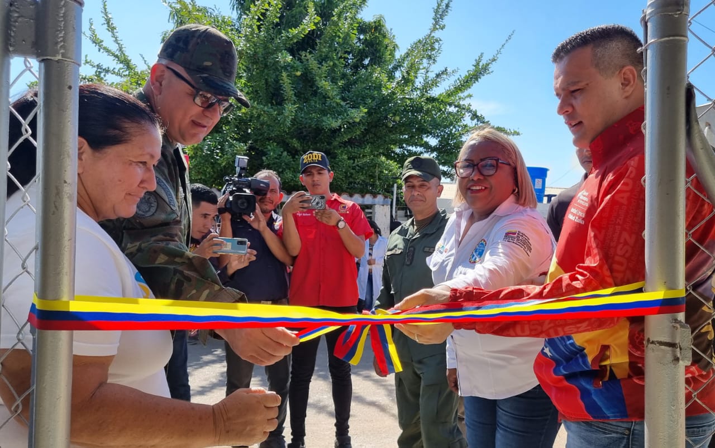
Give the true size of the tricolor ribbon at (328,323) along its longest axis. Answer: 98cm
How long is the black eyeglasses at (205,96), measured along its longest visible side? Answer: 19cm
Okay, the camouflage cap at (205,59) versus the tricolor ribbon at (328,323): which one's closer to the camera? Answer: the tricolor ribbon
